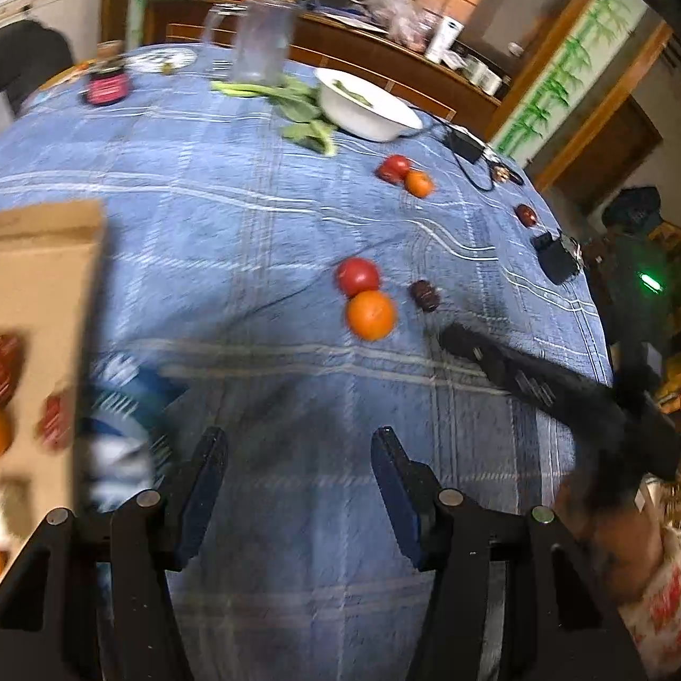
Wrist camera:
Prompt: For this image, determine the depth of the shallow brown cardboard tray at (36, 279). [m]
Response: I'd estimate 0.170 m.

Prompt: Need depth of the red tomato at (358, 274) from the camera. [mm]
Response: About 219 mm from the camera.

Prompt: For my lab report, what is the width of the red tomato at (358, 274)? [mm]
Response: About 31 mm, judging by the image.

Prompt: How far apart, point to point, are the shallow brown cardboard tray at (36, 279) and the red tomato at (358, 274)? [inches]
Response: Best guess: 9.1 in.

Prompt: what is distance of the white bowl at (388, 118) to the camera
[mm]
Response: 294 mm, roughly.

